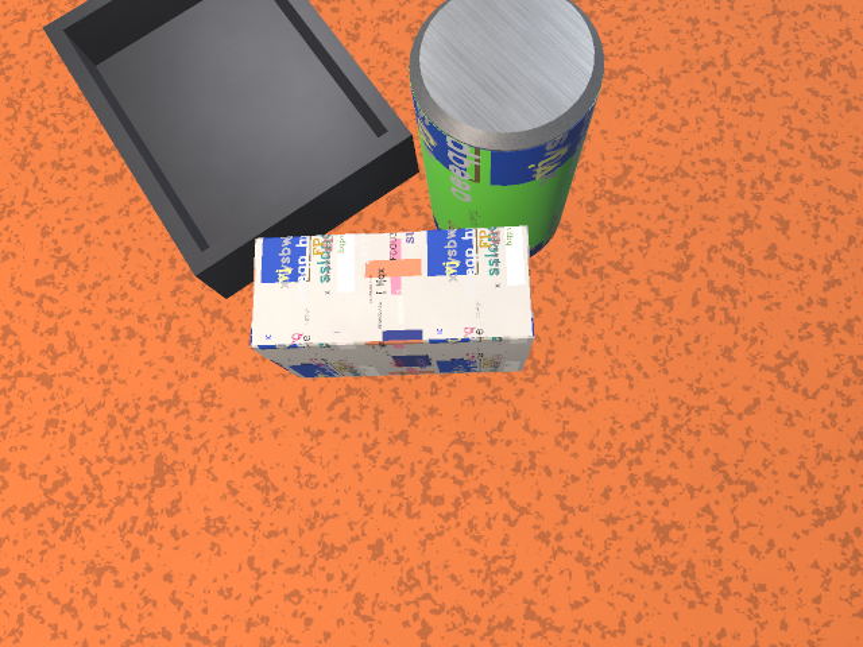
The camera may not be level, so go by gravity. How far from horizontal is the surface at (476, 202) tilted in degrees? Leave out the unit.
90
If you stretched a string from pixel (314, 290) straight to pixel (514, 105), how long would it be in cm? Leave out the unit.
10.1
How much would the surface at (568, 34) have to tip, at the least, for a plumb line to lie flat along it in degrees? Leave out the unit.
90
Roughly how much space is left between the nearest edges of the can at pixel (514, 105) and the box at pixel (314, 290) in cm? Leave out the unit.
0.8
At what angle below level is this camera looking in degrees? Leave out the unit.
75
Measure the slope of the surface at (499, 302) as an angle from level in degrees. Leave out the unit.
0
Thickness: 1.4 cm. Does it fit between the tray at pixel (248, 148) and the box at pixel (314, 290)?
yes
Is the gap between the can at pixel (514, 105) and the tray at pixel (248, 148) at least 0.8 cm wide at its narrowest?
yes
